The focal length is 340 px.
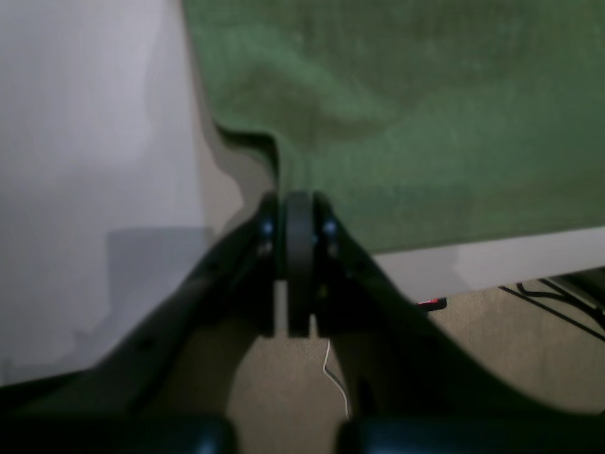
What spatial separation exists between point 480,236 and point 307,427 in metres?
1.063

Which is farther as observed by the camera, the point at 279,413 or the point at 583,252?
the point at 279,413

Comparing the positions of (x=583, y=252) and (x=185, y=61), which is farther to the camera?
(x=583, y=252)

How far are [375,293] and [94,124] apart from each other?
0.108 meters

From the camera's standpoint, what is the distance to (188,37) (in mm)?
110

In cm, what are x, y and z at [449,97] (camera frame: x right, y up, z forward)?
(5.9, 5.2, 13.9)

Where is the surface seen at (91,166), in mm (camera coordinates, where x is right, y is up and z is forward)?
(-75, 21, 119)

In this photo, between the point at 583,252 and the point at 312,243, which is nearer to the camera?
the point at 312,243

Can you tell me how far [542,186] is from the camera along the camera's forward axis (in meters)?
0.147

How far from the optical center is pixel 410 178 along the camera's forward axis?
0.139m

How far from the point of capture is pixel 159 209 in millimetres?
125

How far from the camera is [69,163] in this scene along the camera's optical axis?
0.119 metres

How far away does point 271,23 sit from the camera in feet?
0.388

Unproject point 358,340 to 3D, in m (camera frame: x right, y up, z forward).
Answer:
(0.013, -0.026, 0.079)

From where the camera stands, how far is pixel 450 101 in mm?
139

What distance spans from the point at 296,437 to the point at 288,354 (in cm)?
29.9

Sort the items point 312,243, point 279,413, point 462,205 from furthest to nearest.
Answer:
1. point 279,413
2. point 462,205
3. point 312,243

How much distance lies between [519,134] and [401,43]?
62 millimetres

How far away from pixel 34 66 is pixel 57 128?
0.066ft

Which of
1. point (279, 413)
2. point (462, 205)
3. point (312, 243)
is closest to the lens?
point (312, 243)

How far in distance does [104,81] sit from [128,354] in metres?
0.095

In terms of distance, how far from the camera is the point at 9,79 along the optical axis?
110 mm

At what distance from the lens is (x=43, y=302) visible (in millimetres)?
135
